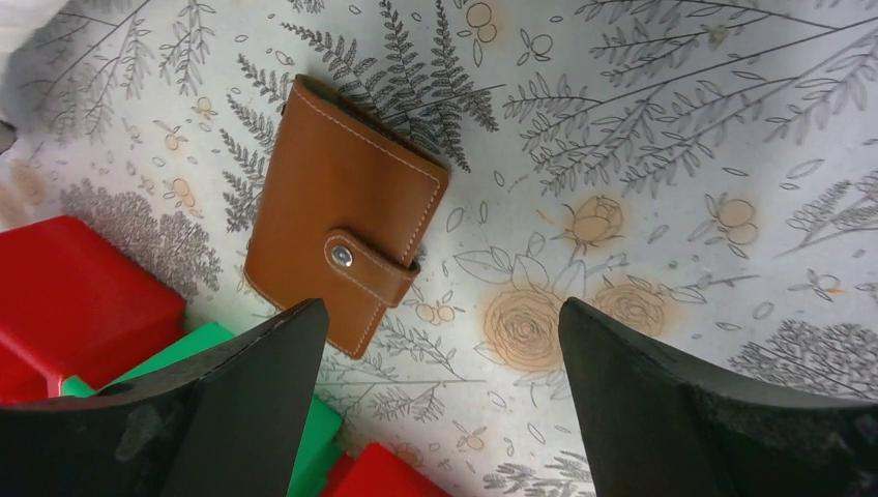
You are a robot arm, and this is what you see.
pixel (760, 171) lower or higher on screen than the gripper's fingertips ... Higher.
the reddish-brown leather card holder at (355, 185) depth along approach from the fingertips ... 50 mm.
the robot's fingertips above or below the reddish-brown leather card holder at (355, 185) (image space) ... Below.
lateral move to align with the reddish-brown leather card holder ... Left 33 mm.
